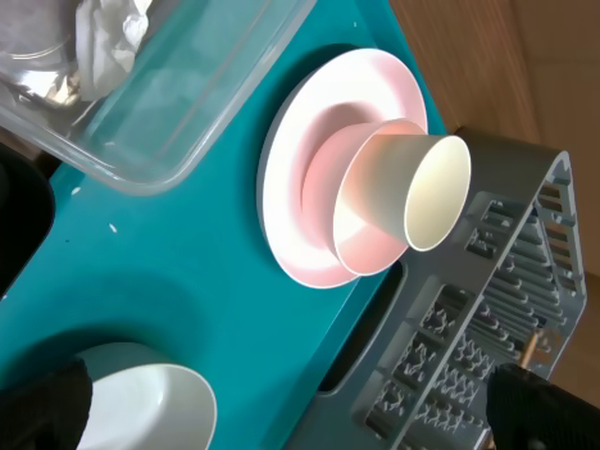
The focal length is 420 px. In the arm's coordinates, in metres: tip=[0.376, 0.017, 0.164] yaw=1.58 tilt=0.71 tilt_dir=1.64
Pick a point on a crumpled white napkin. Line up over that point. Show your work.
Crumpled white napkin: pixel (110, 37)
Where the gripper would land: (73, 194)
Offset right in the image: about 0.019 m
Offset up in the image: about 0.074 m
Image right, in the arm's axes = (cos(yaw), sin(yaw)) = (cos(1.58), sin(1.58)) = (-0.009, 1.000)
Image up, in the arm's axes = (-sin(yaw), cos(yaw)) = (-1.000, -0.009)
Move = offset right * image right + offset up * image up = 0.019 * (-0.009, 1.000) + 0.074 * (-1.000, -0.009) = (-0.074, 0.018) m
Target = tip + move = (0.376, 0.017) + (-0.074, 0.018) = (0.302, 0.035) m
Distance to move = sqrt((-0.074)^2 + 0.018^2) = 0.076 m
Lined up already (within 0.02 m)? 0.076 >= 0.02, so no
